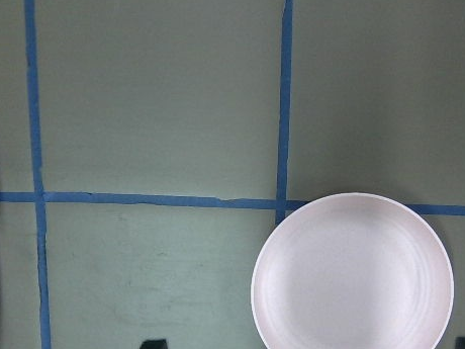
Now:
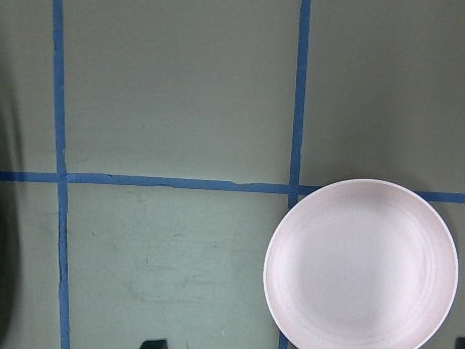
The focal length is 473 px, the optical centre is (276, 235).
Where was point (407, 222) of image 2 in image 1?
[400, 236]
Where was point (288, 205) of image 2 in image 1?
[275, 222]
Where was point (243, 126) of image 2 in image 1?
[226, 141]
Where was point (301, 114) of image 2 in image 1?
[287, 127]
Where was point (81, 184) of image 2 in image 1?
[59, 203]
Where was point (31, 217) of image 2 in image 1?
[9, 239]
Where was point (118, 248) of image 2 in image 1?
[100, 269]
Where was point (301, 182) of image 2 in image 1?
[288, 197]
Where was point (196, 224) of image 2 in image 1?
[180, 242]
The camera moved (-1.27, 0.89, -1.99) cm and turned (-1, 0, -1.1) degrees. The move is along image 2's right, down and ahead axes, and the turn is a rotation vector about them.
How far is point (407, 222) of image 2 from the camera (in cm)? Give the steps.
In image 1: (400, 236)
Lens distortion: small
Corrected for the turn = (400, 236) rotated by (1, 0, 1.1) degrees = (400, 230)
Disparity in y = 230 - 222 = 8 px, too small to triangulate
Depth by eye ≈ 49.0 cm
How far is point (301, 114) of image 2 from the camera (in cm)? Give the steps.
In image 1: (287, 127)
Lens distortion: small
Corrected for the turn = (287, 127) rotated by (1, 0, 1.1) degrees = (289, 119)
Disparity in x = 289 - 301 = -12 px
Pixels from centre = 289 - 276 = 13 px
Depth = (focal length × move right - pixels from centre × move ahead) / disparity = (473 × (-1.27) - 13 × (-1.99)) / (-12) = (-600.71 - (-25.87)) / (-12) = -574.84 / (-12) = 47.9 cm
